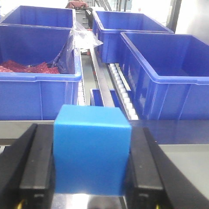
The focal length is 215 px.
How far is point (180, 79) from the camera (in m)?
0.58
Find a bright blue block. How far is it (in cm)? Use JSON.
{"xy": [92, 150], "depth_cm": 9.5}
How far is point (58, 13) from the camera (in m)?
1.31
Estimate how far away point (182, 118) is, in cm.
66.3
